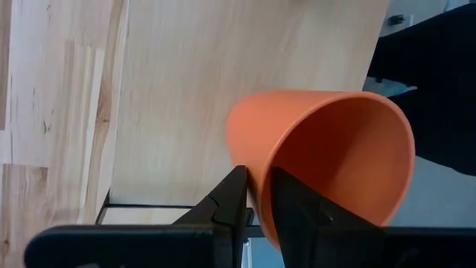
* **the orange cup at (326, 161) lateral side:** right
* **axial distance tip to the orange cup at (326, 161):** 4.1 centimeters
